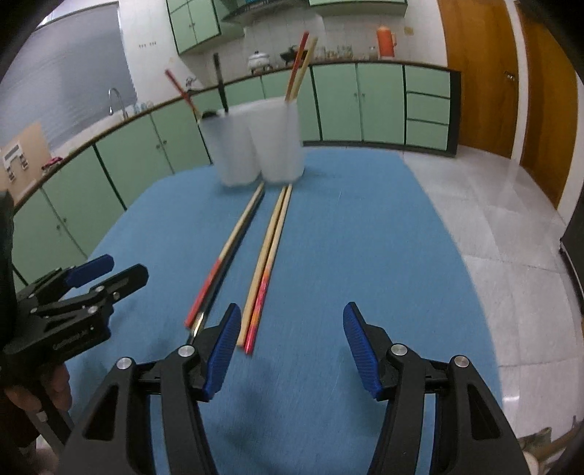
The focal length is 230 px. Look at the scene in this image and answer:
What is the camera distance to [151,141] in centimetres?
124.8

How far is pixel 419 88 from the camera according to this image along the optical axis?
1.160m

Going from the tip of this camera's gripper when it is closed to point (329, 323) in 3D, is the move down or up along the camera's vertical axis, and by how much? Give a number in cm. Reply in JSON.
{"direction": "down", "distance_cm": 1.9}

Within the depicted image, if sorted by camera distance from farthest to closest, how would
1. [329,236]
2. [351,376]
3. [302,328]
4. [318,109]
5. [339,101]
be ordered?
[318,109] > [339,101] > [329,236] > [302,328] > [351,376]

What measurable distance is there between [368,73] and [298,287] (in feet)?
5.973

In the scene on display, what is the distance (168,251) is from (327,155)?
314 millimetres

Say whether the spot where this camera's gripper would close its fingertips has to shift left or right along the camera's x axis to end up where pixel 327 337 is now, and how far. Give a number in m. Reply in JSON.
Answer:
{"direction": "right", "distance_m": 0.025}

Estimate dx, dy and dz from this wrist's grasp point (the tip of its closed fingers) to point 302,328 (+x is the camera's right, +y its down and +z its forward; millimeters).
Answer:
(7, 23, 31)

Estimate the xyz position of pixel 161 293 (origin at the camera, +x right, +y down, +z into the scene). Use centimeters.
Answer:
(-14.0, 4.8, 20.9)

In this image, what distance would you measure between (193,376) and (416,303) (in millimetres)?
162

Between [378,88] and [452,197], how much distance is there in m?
1.002

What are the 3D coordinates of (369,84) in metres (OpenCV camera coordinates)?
(0.601, -1.269, 1.310)

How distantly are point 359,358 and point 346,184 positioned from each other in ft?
0.863

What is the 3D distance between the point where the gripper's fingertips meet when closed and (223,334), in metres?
0.053

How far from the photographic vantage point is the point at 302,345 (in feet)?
0.493

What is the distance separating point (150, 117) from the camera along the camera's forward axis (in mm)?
1171

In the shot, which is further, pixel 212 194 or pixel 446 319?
pixel 212 194

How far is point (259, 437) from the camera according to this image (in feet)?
0.340

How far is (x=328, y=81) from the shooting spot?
1.415 m

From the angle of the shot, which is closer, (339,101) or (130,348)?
(130,348)

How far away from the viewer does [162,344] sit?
163mm

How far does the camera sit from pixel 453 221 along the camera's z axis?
912mm

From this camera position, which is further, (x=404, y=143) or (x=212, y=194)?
(x=404, y=143)

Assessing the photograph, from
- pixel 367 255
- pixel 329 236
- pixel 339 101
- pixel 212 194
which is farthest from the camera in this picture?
pixel 339 101

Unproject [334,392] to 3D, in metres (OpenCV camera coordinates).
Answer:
(0.027, 0.092, 0.121)

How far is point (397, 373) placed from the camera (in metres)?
0.062

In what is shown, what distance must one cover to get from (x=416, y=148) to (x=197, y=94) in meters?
1.951
